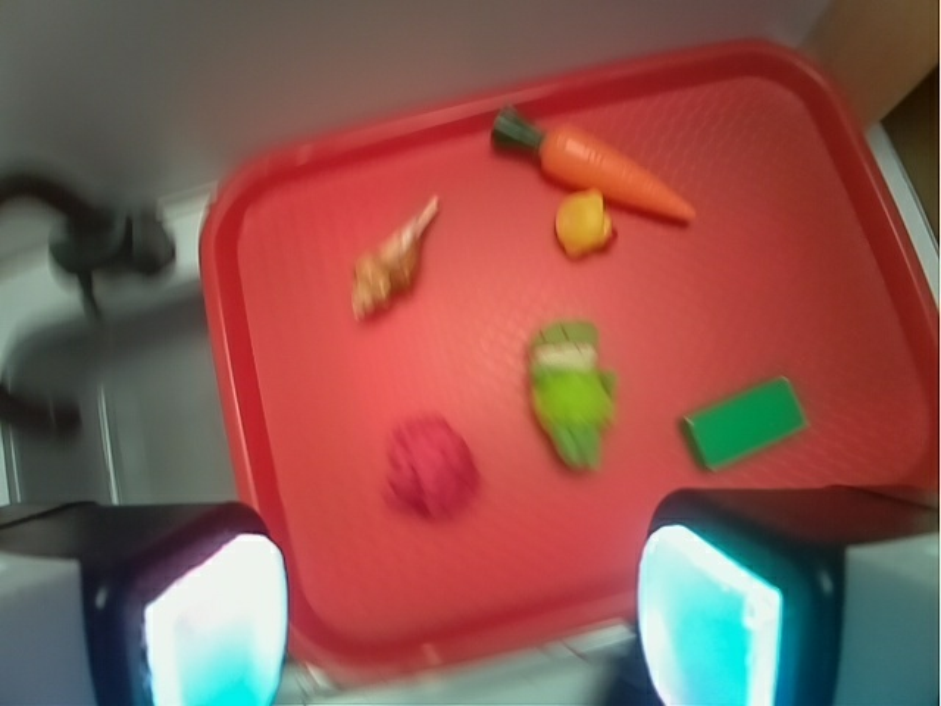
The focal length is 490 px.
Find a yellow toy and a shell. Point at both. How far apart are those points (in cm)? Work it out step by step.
Yellow toy: pixel (584, 224), depth ≈ 27.4 cm
Shell: pixel (393, 265), depth ≈ 28.3 cm
Difference across the image ≈ 11.1 cm
Depth difference = 28.3 - 27.4 = 0.9 cm
Distance = √(difference across the image² + depth difference²) = √(11.1² + 0.9²) = 11.1 cm
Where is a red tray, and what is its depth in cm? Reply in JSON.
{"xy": [853, 265], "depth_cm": 27.9}
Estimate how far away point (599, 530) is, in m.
0.266
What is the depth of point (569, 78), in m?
0.298
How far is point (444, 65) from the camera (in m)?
0.291
